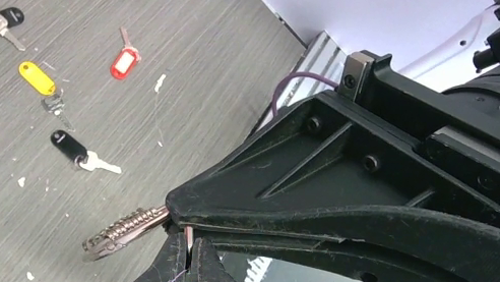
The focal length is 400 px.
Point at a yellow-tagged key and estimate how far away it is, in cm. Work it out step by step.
Pixel: (34, 75)
Edge pixels: (22, 63), (52, 93)
Apparent size = √((52 − 22)² + (93 − 63)²) = 42 px
Actual size ≈ 5.0 cm
Depth = focal length × actual size ÷ apparent size = 400 × 5.0 ÷ 42 = 47.6 cm
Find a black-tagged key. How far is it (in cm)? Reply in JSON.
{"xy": [13, 14], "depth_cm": 48.5}
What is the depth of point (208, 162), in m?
0.576
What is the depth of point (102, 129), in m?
0.511
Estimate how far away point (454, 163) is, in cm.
13.0
